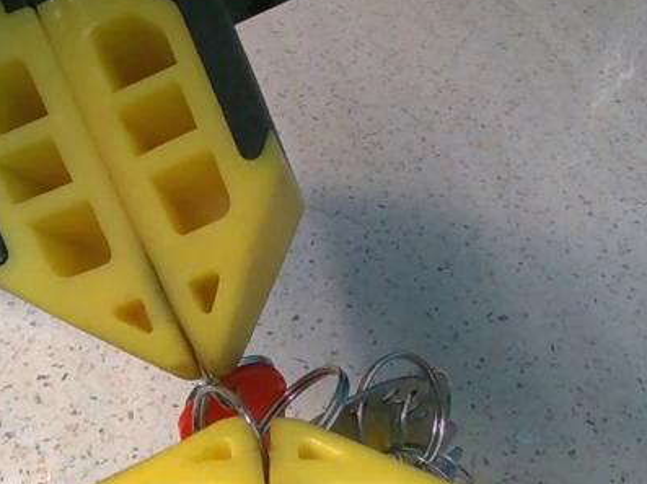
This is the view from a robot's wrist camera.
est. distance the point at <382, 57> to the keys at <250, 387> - 42.9 centimetres
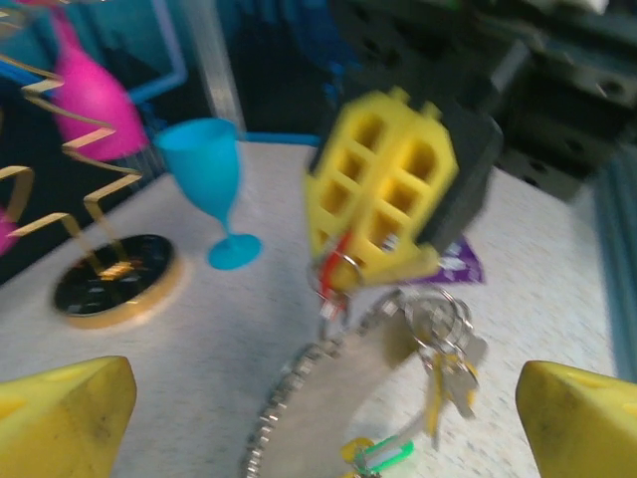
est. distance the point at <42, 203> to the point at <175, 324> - 32.5 centimetres
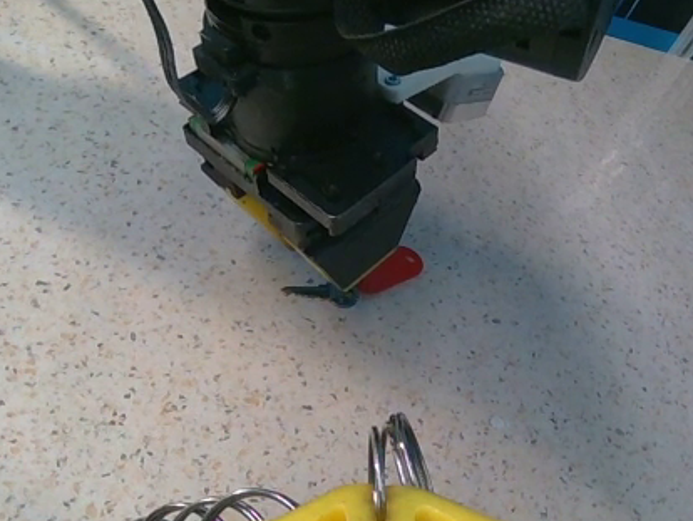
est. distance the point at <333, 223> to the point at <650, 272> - 29.1 centimetres
